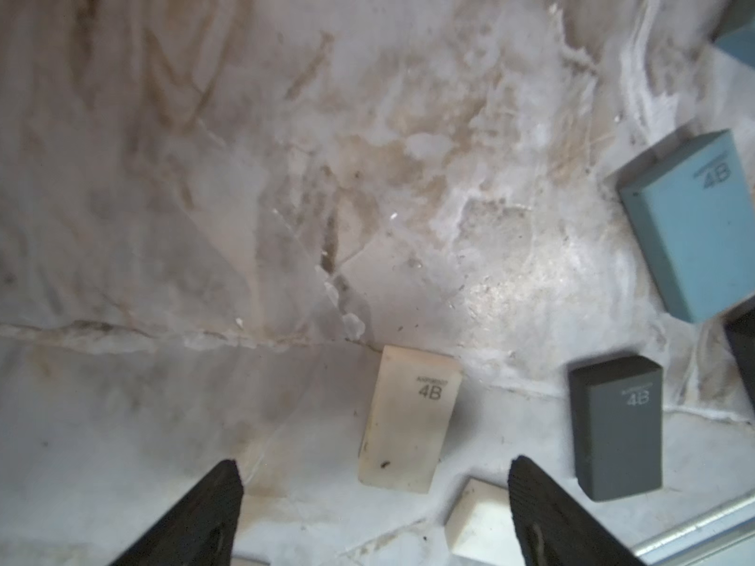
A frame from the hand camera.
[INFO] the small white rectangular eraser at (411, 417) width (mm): 26
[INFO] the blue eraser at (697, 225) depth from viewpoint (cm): 9
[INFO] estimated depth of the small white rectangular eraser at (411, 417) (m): 0.10
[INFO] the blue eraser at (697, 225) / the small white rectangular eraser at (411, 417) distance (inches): 4
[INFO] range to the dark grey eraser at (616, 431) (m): 0.10
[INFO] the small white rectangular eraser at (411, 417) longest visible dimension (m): 0.05
